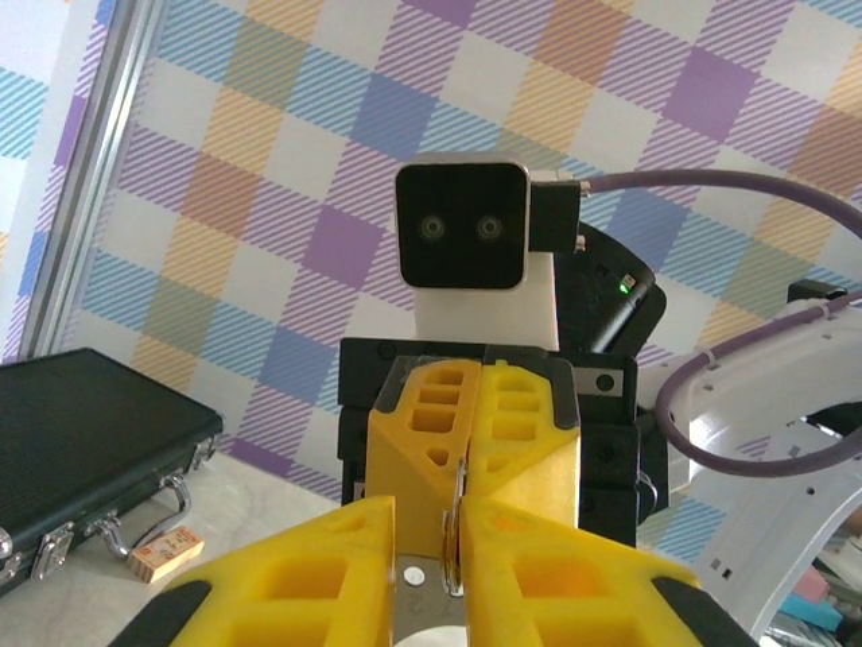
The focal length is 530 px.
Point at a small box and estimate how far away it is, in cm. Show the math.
Position in the image: (164, 553)
Edges: (134, 571), (195, 535)
Size in the image = sqrt((195 - 134)^2 + (571 - 535)^2) = 71 px
Actual size: about 5.8 cm
Distance = focal length * actual size / size in the image = 530 * 5.8 / 71 = 43.3 cm
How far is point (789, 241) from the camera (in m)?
0.675
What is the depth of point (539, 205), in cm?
16.7
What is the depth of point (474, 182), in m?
0.161
